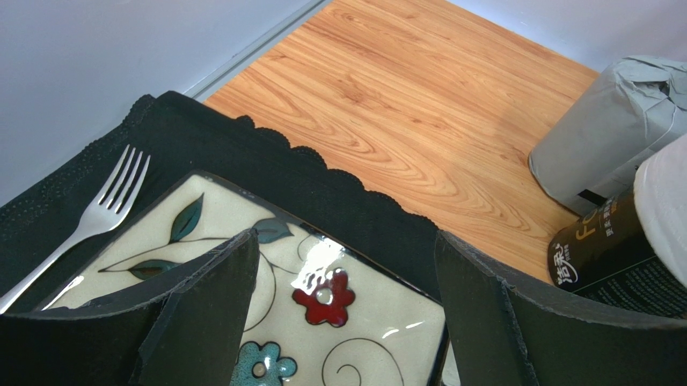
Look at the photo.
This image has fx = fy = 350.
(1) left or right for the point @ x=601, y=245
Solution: right
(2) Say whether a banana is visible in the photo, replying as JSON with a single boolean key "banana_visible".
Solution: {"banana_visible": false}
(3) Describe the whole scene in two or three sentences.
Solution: A cream plate or tile decorated with flowers and leaves lies on a black cloth with a scalloped edge, with a silver fork beside it. The cloth is on a wood-grain surface, and a grey wrapped cylinder and a dark container with a white top stand at the right. Two dark gripper fingers reach in from the bottom of the view.
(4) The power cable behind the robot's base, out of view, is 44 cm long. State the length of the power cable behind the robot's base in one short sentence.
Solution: The power cable is 44 cm long.
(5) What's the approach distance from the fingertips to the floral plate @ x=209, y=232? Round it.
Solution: approx. 5 centimeters
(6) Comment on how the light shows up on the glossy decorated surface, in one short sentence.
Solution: Bright white reflections show on its shiny surface.
